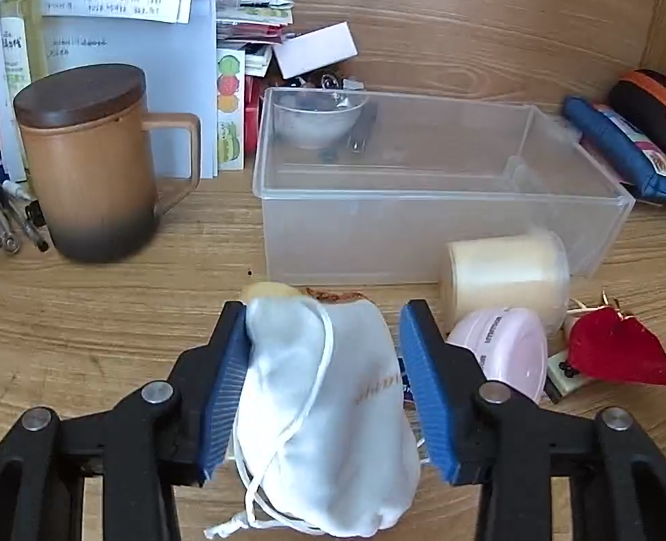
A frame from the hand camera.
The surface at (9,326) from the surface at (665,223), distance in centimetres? 60.7
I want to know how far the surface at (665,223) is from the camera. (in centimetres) 37.0
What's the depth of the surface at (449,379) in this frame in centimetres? 8.8
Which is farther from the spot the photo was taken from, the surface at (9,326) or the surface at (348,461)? surface at (9,326)
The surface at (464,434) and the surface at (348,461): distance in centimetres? 5.8
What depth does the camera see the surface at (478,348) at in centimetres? 17.9
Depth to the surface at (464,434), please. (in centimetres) 7.5
